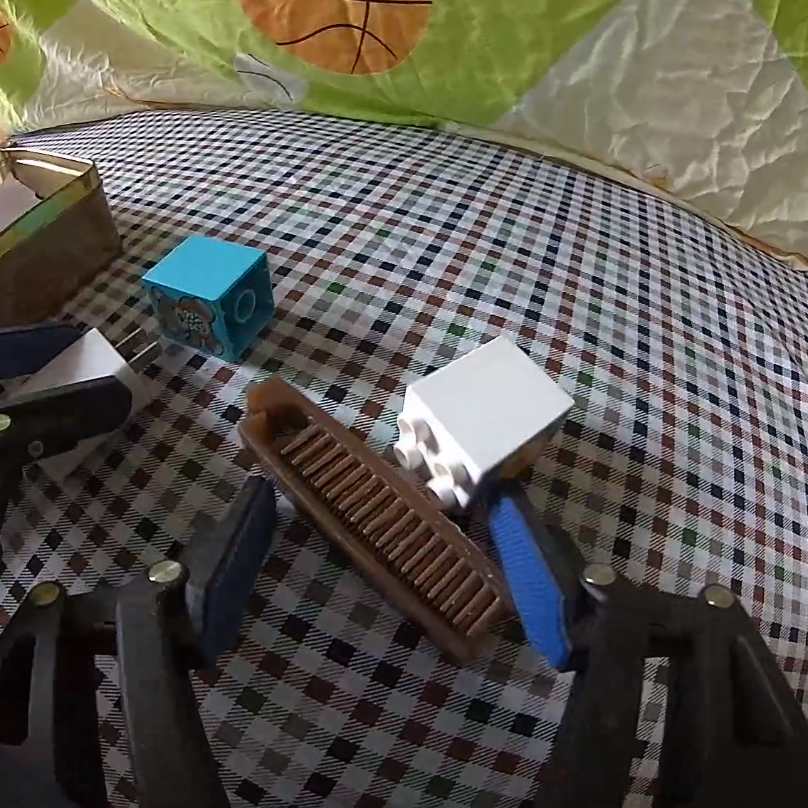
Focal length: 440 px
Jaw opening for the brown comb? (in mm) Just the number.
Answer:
25
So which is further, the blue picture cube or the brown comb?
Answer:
blue picture cube
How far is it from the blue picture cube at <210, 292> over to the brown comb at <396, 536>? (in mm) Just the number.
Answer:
96
